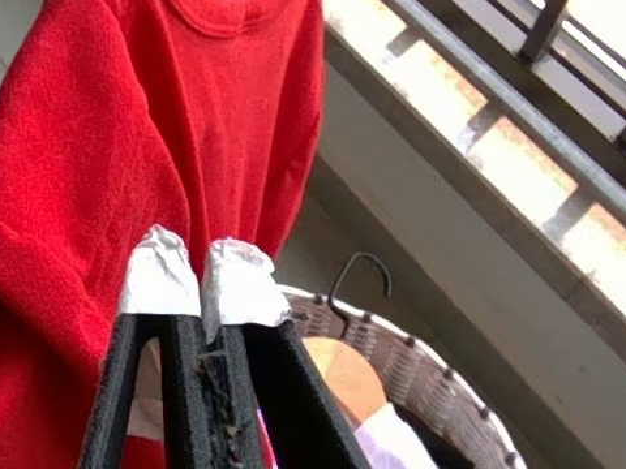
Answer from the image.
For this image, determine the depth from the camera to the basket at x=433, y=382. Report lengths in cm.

71.7 cm

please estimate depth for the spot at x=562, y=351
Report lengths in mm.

951 mm

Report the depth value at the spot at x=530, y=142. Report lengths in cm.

93.9 cm

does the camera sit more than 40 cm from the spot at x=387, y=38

yes

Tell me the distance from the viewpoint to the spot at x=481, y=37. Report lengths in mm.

941 mm

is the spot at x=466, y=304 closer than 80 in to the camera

yes

